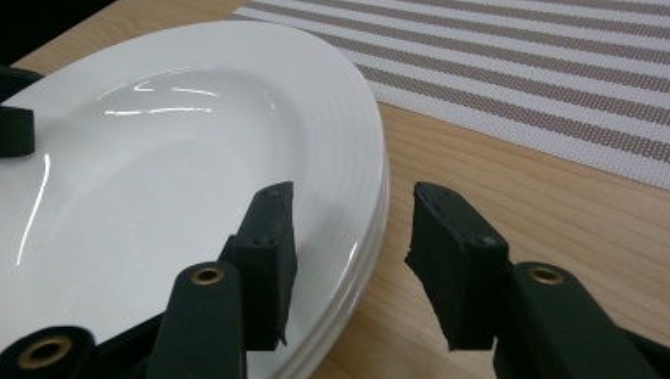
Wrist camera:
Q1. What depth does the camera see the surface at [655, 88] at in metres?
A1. About 0.190 meters.

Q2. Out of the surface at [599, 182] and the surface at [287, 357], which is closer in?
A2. The surface at [287, 357] is the nearer one.

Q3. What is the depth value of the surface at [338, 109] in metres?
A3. Depth: 0.150 meters.

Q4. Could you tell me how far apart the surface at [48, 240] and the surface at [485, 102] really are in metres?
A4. Straight line: 0.229 meters.

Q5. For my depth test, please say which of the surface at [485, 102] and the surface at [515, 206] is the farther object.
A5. the surface at [485, 102]

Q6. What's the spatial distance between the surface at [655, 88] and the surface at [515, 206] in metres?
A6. Roughly 0.101 meters in a straight line.

